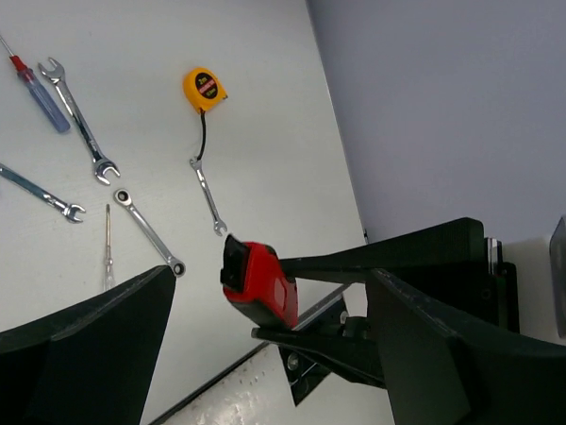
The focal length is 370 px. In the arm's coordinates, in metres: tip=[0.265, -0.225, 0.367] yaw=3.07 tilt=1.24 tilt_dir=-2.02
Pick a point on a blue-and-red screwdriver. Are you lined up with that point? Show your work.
Blue-and-red screwdriver: at (26, 76)
Going straight down, the gripper lands at: (255, 275)
Error right in the picture ≈ -0.040 m
Error up in the picture ≈ 0.224 m
Picture right, in the arm's axes = (cos(yaw), sin(yaw)) = (cos(3.07), sin(3.07)) = (-0.997, 0.072)
Picture up, in the arm's axes = (-sin(yaw), cos(yaw)) = (-0.072, -0.997)
Move = error right × picture right + error up × picture up = -0.040 × (-0.997, 0.072) + 0.224 × (-0.072, -0.997) = (0.024, -0.226) m
Goal = tip + move = (0.265, -0.225) + (0.024, -0.226) = (0.289, -0.451) m
Length of the move = √(0.024² + (-0.226)²) = 0.227 m
Lined up (within 0.02 m)? 0.227 ≥ 0.02, so no
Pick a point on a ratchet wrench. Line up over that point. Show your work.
Ratchet wrench: at (68, 210)
Going straight down, the gripper lands at: (255, 275)
Error right in the picture ≈ 0.019 m (measured parallel to the ground, though from here the point appears left of the landing spot)
Error up in the picture ≈ 0.091 m
Picture right, in the arm's axes = (cos(yaw), sin(yaw)) = (cos(3.07), sin(3.07)) = (-0.997, 0.072)
Picture up, in the arm's axes = (-sin(yaw), cos(yaw)) = (-0.072, -0.997)
Move = error right × picture right + error up × picture up = 0.019 × (-0.997, 0.072) + 0.091 × (-0.072, -0.997) = (-0.025, -0.089) m
Goal = tip + move = (0.265, -0.225) + (-0.025, -0.089) = (0.240, -0.314) m
Length of the move = √((-0.025)² + (-0.089)²) = 0.092 m
Lined up before moving (within 0.02 m)? 0.092 ≥ 0.02, so no
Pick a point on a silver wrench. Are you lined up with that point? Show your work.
Silver wrench: at (102, 164)
Going straight down, the gripper lands at: (255, 275)
Error right in the picture ≈ 0.047 m (measured parallel to the ground, though from here the point appears left of the landing spot)
Error up in the picture ≈ 0.152 m
Picture right, in the arm's axes = (cos(yaw), sin(yaw)) = (cos(3.07), sin(3.07)) = (-0.997, 0.072)
Picture up, in the arm's axes = (-sin(yaw), cos(yaw)) = (-0.072, -0.997)
Move = error right × picture right + error up × picture up = 0.047 × (-0.997, 0.072) + 0.152 × (-0.072, -0.997) = (-0.058, -0.148) m
Goal = tip + move = (0.265, -0.225) + (-0.058, -0.148) = (0.207, -0.373) m
Length of the move = √((-0.058)² + (-0.148)²) = 0.159 m
Lined up (within 0.02 m)? 0.159 ≥ 0.02, so no
